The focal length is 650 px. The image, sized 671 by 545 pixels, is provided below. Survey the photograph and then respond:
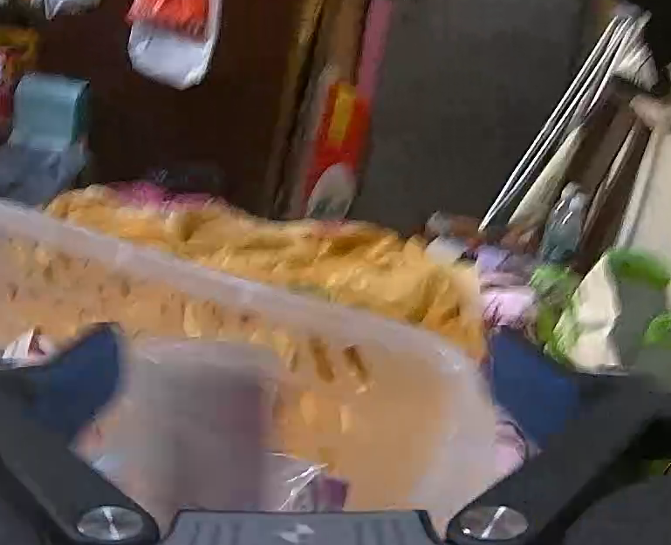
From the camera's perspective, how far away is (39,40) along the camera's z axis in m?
2.368

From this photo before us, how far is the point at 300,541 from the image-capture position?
60mm

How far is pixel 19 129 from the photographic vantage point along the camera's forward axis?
2333mm

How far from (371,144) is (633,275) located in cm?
195.6

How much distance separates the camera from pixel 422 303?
3.414ft

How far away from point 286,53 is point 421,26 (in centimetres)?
57.7

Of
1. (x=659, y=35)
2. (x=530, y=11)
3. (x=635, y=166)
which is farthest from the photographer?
(x=530, y=11)

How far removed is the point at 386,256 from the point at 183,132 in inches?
58.80

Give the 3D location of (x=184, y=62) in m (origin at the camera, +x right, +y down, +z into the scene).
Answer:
(-0.556, -0.765, 2.266)

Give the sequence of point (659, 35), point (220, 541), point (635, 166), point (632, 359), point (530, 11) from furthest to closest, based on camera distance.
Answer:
point (530, 11)
point (635, 166)
point (659, 35)
point (632, 359)
point (220, 541)

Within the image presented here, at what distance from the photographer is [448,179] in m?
2.623

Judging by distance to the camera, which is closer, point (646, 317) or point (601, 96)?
point (646, 317)

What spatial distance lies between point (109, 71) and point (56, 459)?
2.575 m

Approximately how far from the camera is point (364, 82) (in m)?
2.574

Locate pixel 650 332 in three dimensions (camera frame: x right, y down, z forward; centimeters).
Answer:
(35.4, 7.7, 67.6)

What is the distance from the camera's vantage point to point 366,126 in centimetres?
256.2

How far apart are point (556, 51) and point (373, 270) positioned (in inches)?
70.37

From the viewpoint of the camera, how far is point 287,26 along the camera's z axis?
2227 mm

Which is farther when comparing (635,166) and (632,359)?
(635,166)

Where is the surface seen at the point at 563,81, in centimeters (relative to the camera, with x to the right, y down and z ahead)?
(93.1, -74.9, 244.9)

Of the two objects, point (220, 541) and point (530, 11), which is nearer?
point (220, 541)

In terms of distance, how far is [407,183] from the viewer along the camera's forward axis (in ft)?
8.697

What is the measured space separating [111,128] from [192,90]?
386 mm
